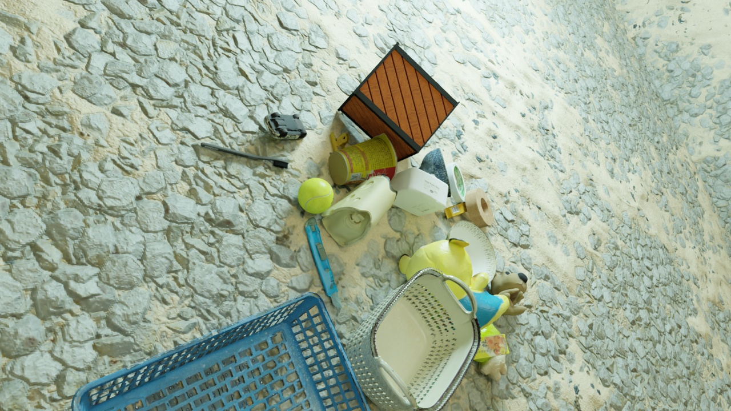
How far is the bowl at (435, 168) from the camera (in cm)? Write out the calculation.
Edge pixels: (419, 166), (449, 183)
Physical size ≈ 7.6 cm
Apparent size = √((449 - 419)² + (183 - 166)²) = 34 px
Focal length ≈ 520 px
Distance = focal length × physical size / apparent size = 520 × 7.6 / 34 = 116.2 cm
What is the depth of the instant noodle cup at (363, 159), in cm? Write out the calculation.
Edge pixels: (330, 177), (396, 154)
Physical size ≈ 13.8 cm
Apparent size = √((396 - 330)² + (177 - 154)²) = 70 px
Distance = focal length × physical size / apparent size = 520 × 13.8 / 70 = 102.5 cm
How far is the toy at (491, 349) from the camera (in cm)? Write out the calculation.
Edge pixels: (493, 324), (482, 373)
Physical size ≈ 10.5 cm
Apparent size = √((493 - 482)² + (373 - 324)²) = 50 px
Distance = focal length × physical size / apparent size = 520 × 10.5 / 50 = 109.2 cm
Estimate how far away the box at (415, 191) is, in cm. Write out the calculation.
Edge pixels: (390, 187), (448, 187)
Physical size ≈ 12.2 cm
Apparent size = 448 - 390 = 58 px
Distance = focal length × physical size / apparent size = 520 × 12.2 / 58 = 109.4 cm
